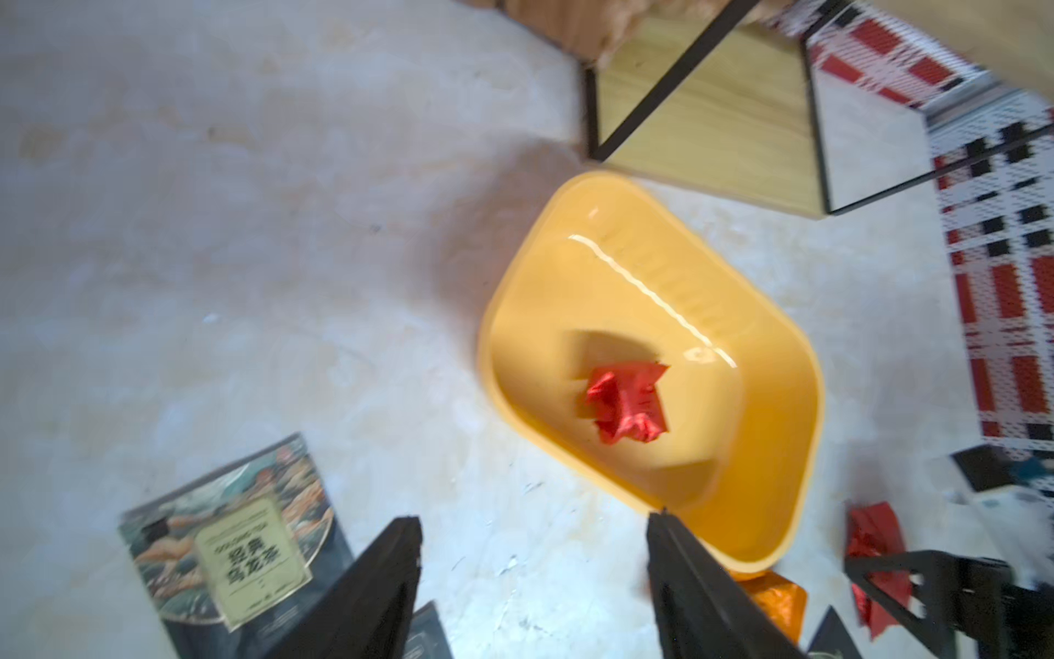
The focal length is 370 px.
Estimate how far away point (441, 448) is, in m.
0.23
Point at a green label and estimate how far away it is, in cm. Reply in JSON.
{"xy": [247, 547], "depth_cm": 19.2}
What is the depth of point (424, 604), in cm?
21.8
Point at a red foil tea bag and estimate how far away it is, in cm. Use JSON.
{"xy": [623, 396], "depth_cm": 25.0}
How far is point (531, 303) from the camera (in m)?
0.26
